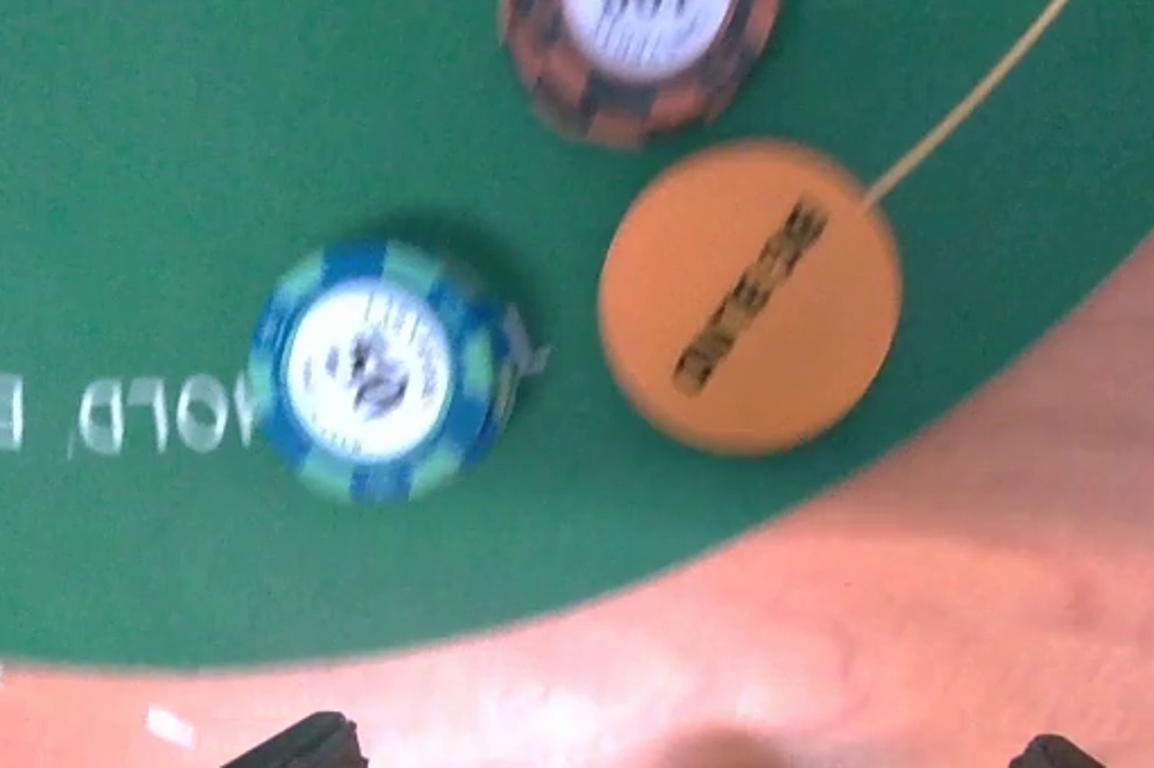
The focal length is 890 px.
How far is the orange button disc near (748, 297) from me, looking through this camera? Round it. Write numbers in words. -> Fifteen centimetres.
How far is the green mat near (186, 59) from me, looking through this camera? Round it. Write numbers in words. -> Fifteen centimetres.
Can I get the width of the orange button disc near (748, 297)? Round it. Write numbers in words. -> Five centimetres.
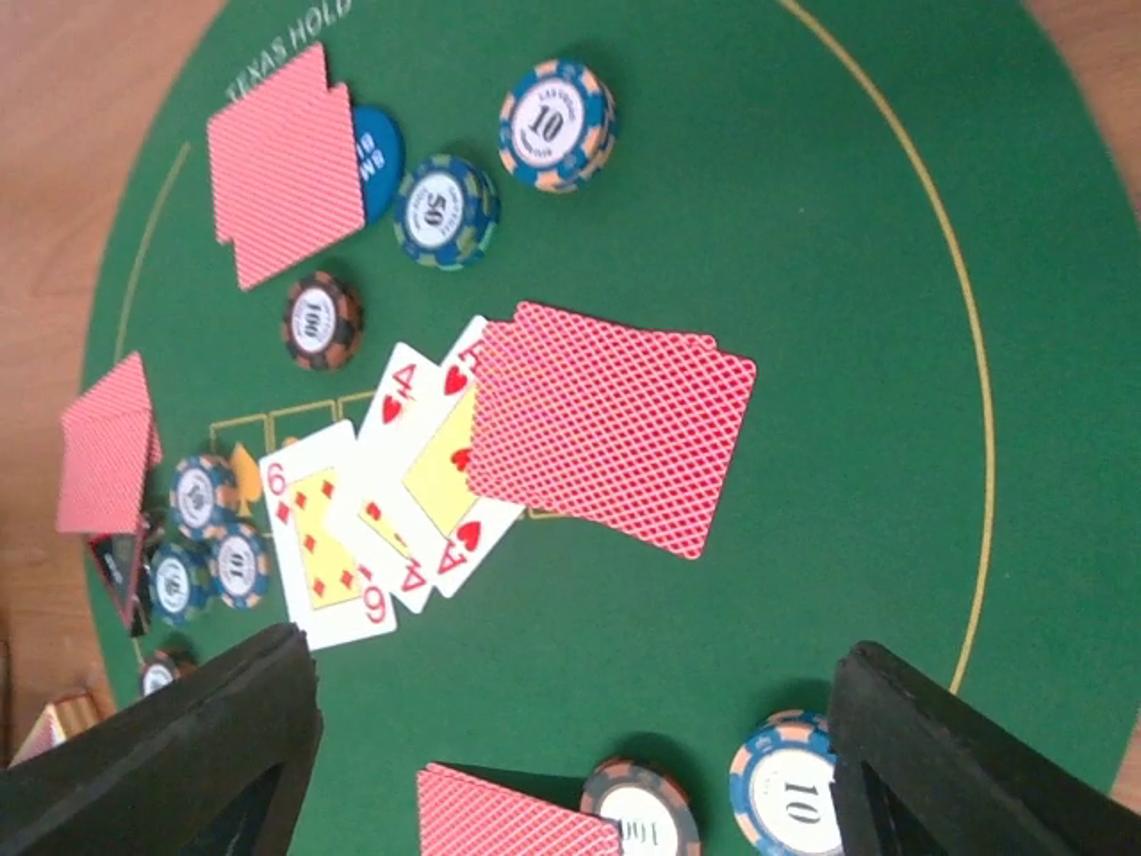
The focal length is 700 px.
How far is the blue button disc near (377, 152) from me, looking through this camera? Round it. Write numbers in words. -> Twenty-eight centimetres.
